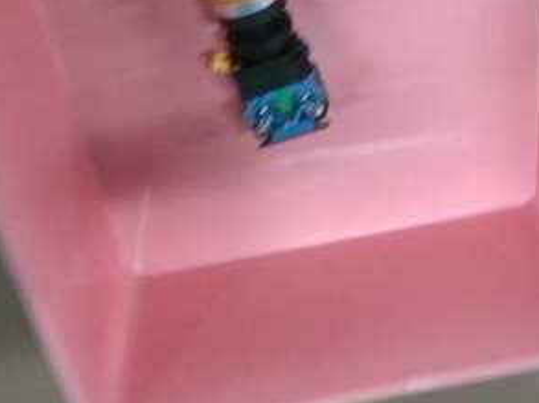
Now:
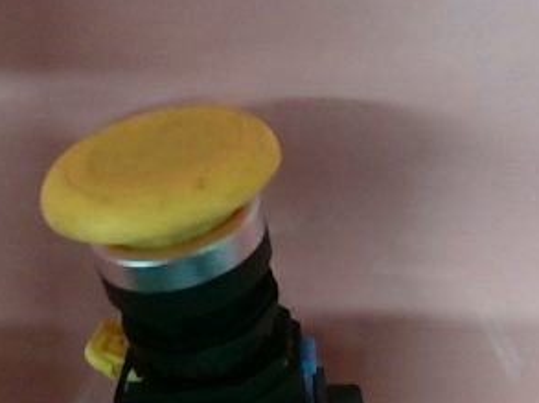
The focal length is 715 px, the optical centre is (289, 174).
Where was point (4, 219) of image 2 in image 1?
out of view
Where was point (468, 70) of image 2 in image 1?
out of view
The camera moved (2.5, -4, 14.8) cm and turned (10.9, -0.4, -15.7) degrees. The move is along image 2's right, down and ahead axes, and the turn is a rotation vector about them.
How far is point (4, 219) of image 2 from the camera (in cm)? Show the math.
Same point in image 1: out of view, so can't triangulate
Depth by eye ≈ 15.9 cm
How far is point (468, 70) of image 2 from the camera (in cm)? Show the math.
Same point in image 1: out of view, so can't triangulate
Depth by eye ≈ 14.4 cm
